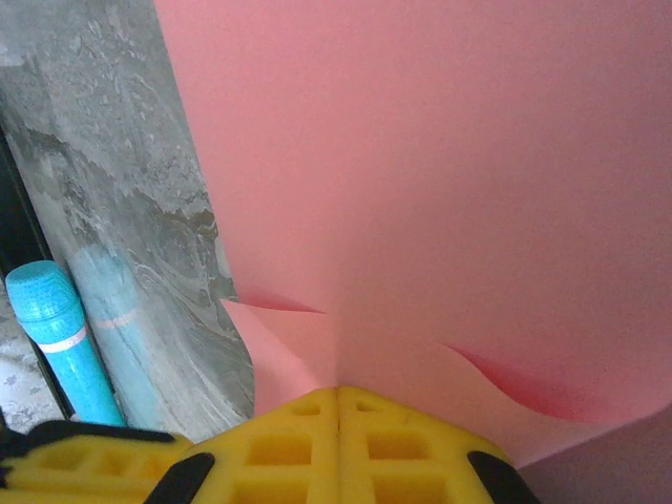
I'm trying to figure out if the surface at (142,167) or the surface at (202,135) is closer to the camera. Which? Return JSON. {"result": "surface at (202,135)"}
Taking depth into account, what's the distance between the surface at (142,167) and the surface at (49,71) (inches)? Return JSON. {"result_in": 3.6}
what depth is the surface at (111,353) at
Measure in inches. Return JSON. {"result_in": 13.0}
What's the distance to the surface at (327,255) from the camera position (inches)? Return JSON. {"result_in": 3.1}
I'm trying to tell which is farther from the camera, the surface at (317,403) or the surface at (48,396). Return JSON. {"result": "surface at (48,396)"}
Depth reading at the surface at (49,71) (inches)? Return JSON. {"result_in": 7.2}
